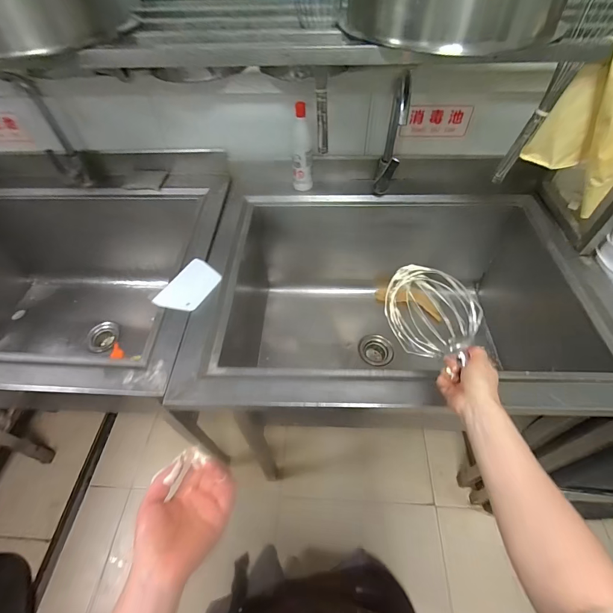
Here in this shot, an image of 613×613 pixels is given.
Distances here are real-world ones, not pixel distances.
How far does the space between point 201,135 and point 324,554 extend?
1493 millimetres

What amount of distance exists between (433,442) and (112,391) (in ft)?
4.121

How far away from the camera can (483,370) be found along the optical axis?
45.2cm

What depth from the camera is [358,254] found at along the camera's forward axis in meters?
1.259

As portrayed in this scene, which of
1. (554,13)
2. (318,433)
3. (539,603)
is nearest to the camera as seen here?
(539,603)

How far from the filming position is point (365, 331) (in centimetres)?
128.5

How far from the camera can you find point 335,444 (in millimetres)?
1408

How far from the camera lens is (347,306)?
4.212ft

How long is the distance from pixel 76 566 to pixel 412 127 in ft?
5.984

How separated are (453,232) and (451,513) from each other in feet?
3.443

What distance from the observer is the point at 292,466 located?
1.373 m

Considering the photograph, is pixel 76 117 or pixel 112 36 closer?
pixel 112 36

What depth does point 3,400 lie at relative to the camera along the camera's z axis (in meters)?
1.217

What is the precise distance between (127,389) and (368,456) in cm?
107.2

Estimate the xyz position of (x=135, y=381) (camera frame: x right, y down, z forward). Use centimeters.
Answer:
(-32.5, 14.2, 63.8)

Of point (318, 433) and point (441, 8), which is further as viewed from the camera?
point (318, 433)

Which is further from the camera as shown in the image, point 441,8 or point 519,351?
point 519,351

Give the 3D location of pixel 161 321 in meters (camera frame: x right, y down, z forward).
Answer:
(-0.321, 0.033, 0.745)

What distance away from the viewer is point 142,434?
1.469 meters

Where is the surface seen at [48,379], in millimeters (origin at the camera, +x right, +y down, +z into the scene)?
(-578, 162, 753)

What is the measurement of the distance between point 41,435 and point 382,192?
162.6 cm

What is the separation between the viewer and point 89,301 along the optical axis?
4.218 feet

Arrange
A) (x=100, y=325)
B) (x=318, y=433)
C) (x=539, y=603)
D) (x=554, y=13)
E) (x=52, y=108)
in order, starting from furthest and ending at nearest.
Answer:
1. (x=318, y=433)
2. (x=100, y=325)
3. (x=52, y=108)
4. (x=554, y=13)
5. (x=539, y=603)
